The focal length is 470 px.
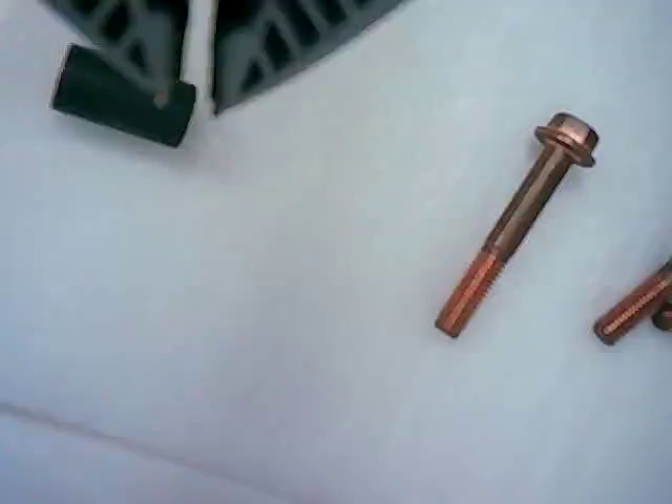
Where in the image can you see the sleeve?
(124,97)

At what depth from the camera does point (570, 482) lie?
0.790 feet

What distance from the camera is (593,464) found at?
242 mm

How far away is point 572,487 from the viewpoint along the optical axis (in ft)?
0.789
